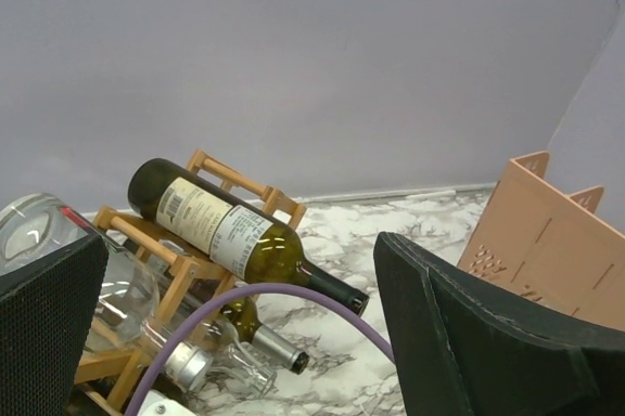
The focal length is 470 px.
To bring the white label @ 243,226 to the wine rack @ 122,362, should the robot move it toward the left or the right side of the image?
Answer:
left
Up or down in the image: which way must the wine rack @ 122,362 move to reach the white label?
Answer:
up
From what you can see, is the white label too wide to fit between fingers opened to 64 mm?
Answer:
No.
